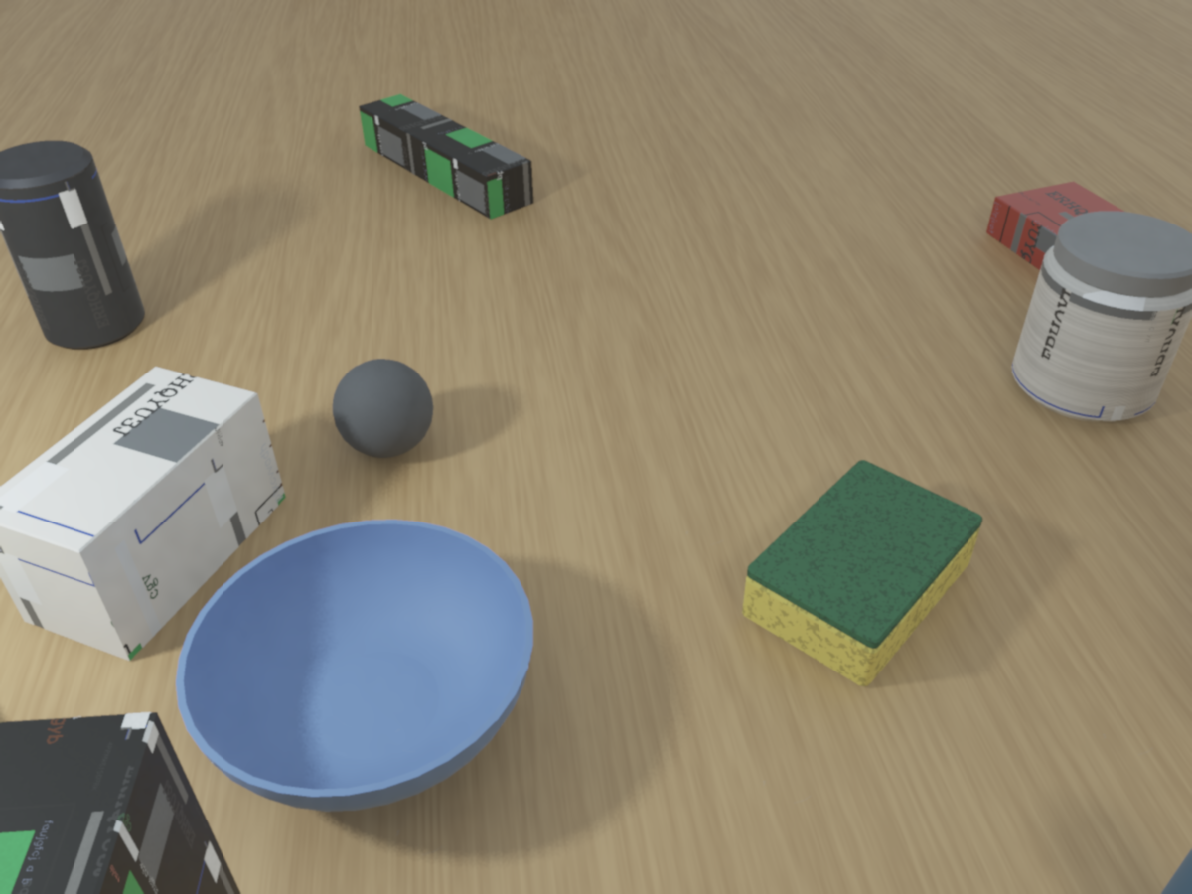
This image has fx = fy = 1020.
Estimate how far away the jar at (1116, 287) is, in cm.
59.1
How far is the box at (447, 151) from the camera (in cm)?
86.5
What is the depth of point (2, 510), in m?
0.456
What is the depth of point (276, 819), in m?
0.418
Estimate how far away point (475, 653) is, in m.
0.470
